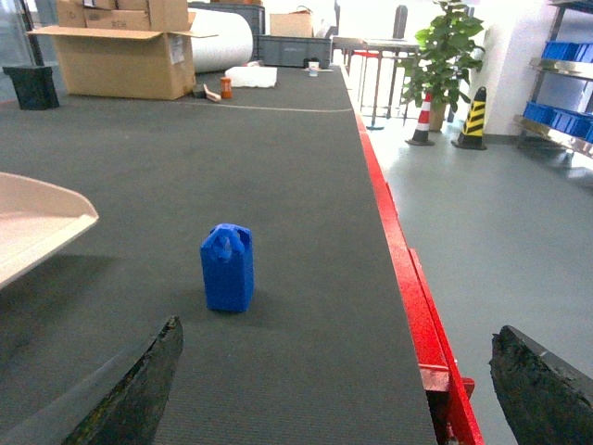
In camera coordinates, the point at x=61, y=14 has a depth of 1.323 m.
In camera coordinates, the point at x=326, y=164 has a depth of 0.897 m.
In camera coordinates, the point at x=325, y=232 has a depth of 0.595 m.
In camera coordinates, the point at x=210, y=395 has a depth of 0.322 m.
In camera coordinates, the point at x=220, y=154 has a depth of 0.929 m.
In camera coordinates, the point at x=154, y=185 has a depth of 0.743 m.
